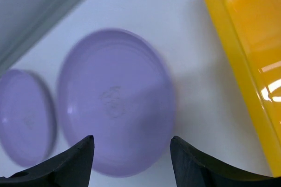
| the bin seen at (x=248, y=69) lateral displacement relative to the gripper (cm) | 10.1 right |
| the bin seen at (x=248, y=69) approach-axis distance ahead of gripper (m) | 0.049 |
